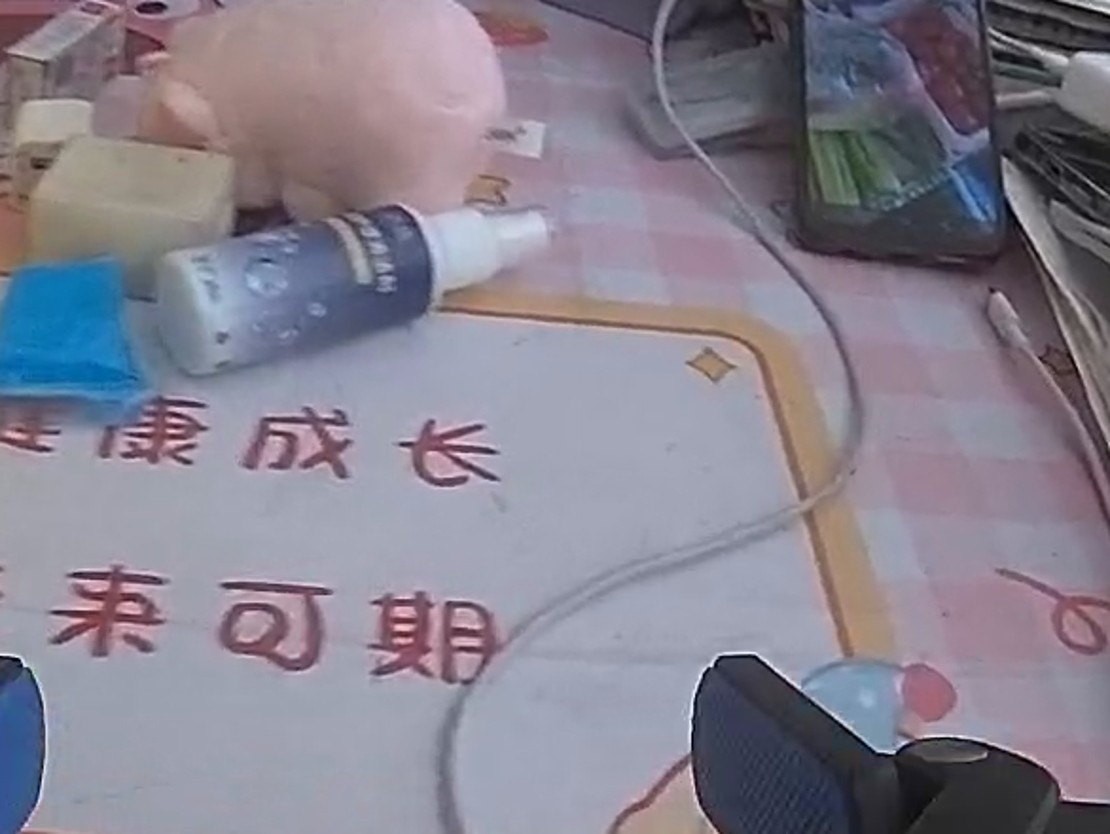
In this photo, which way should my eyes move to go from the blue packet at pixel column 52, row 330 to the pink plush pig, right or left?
right
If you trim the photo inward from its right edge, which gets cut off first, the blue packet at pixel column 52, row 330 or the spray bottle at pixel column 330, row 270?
the spray bottle
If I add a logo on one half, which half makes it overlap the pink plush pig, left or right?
left
